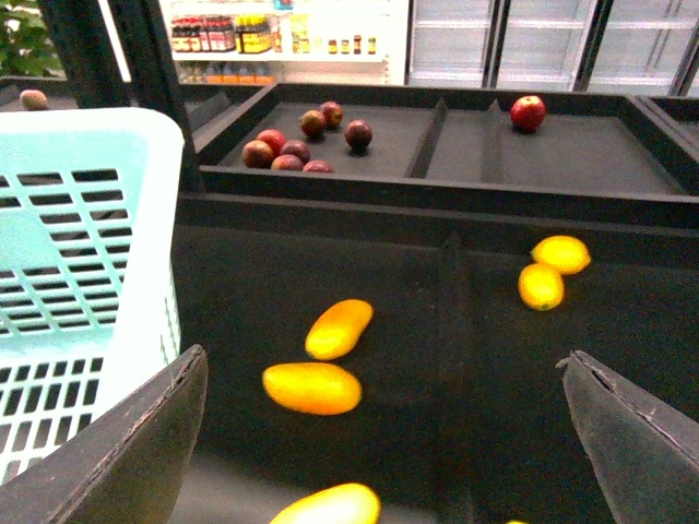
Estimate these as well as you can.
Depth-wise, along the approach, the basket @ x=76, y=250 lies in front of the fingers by 21.3 cm.
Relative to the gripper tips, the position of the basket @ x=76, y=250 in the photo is higher.
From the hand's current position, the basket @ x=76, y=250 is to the left.
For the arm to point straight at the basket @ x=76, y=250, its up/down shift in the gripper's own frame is 8.3 cm down.
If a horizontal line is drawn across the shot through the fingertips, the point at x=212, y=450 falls below it.
